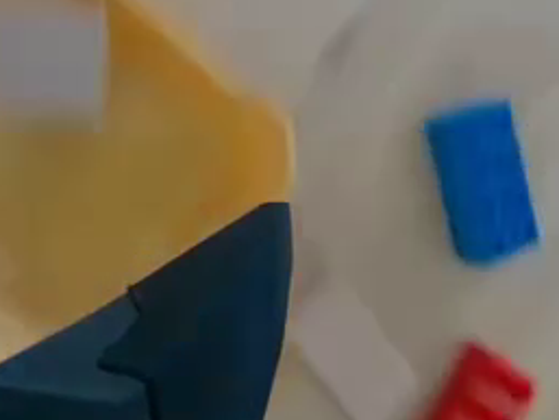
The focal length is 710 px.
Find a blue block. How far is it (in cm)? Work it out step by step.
Pixel: (470, 136)
Opposite edges: (443, 193), (525, 173)
Apparent size = sqrt((525 - 443)^2 + (193 - 173)^2) = 84 px
True size: about 3.8 cm
Depth = focal length * true size / apparent size = 710 * 3.8 / 84 = 32.1 cm
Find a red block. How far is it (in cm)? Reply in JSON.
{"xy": [486, 399], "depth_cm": 31.4}
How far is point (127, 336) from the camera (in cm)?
6.4
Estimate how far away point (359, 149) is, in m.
0.29
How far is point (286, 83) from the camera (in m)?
0.28
